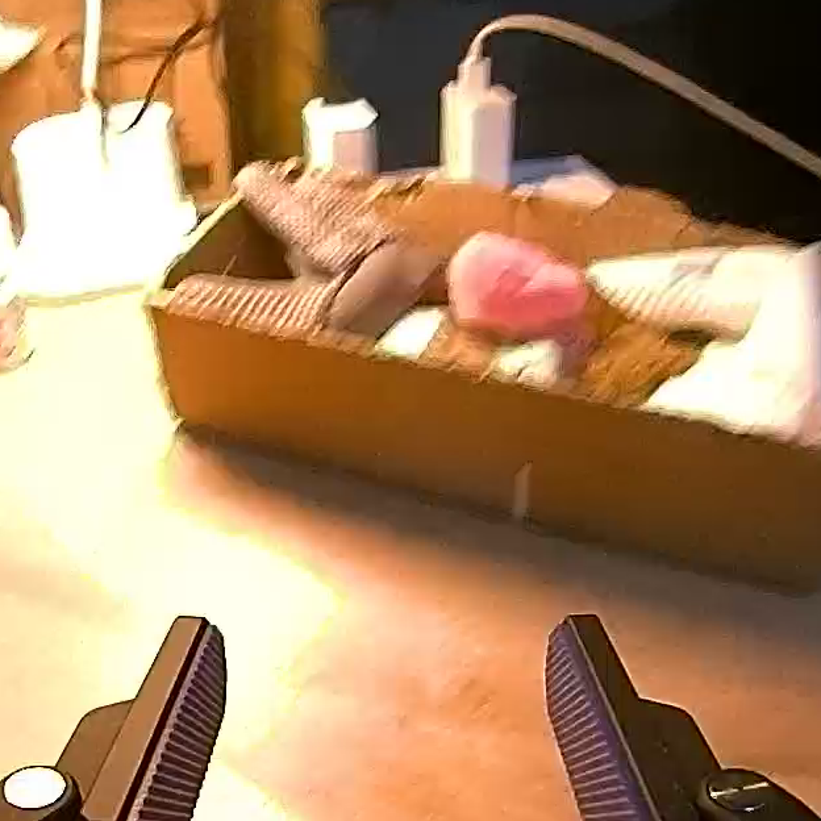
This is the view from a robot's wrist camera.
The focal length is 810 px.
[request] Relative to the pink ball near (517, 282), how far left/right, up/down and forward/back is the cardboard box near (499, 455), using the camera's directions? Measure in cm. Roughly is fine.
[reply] left by 1, down by 6, back by 4
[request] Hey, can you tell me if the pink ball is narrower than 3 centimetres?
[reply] no
